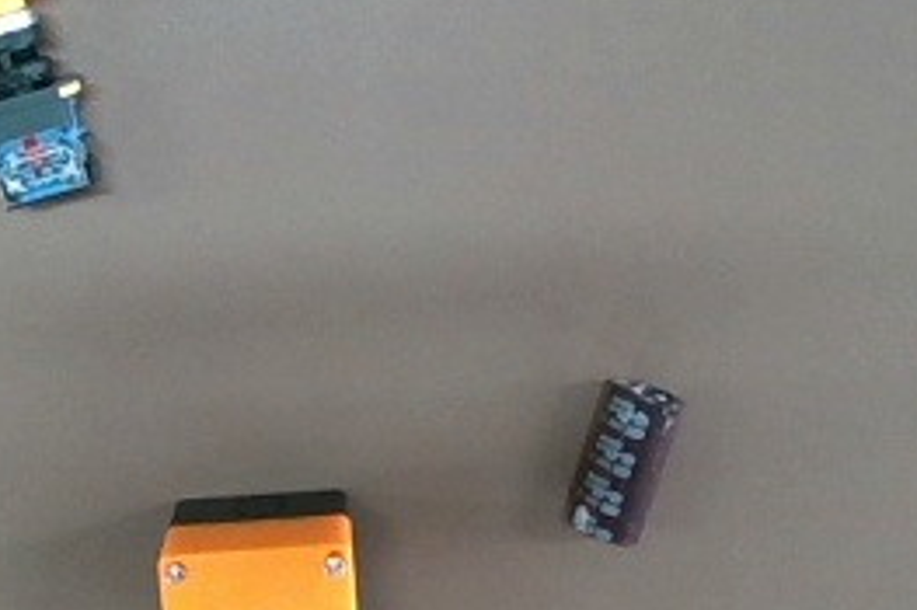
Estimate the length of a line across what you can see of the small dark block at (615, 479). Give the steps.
True size ≈ 6.4 cm
Edges: (596, 537), (647, 385)
Size in pixels = √((647 − 596)² + (537 − 385)²) = 160 px
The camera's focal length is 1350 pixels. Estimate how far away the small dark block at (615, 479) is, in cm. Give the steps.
Distance from the camera = focal length × true size ÷ size in pixels = 1350 × 6.4 ÷ 160 = 54.0 cm
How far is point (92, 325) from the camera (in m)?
0.533
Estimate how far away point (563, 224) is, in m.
0.530
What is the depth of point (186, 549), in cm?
50.4
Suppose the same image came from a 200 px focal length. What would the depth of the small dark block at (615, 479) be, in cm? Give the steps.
Distance from the camera = focal length × true size ÷ size in pixels = 200 × 6.4 ÷ 160 = 8.0 cm
